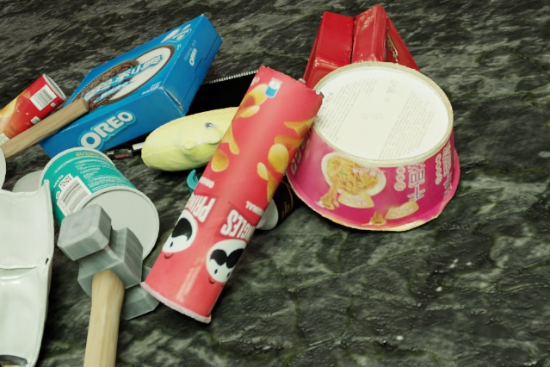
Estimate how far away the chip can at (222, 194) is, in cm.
72.8
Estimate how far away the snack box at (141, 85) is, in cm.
112.7
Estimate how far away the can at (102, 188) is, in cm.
89.5
